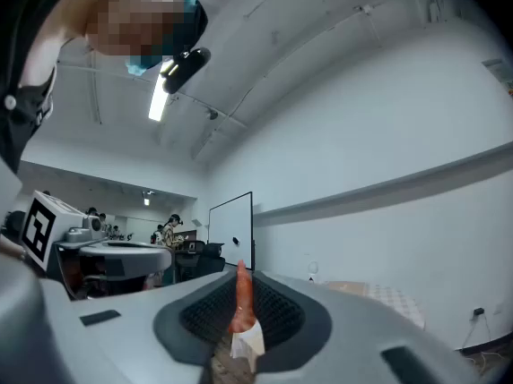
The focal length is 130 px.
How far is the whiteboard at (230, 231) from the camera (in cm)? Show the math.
True size: about 89.7 cm
Opposite edges: (230, 201), (231, 263)
Apparent size = sqrt((231 - 230)^2 + (263 - 201)^2) = 62 px
Distance = focal length * true size / apparent size = 130 * 89.7 / 62 = 188.1 cm
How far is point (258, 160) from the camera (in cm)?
187.0
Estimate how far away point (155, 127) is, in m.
2.57
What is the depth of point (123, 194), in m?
4.63
